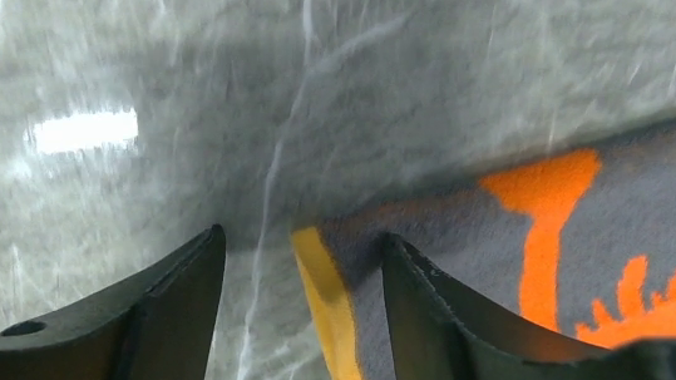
Do we move right or left to line up with the cloth located at 595,240?
right

How far forward until the jaws are level with the cloth located at 595,240?
1.2cm

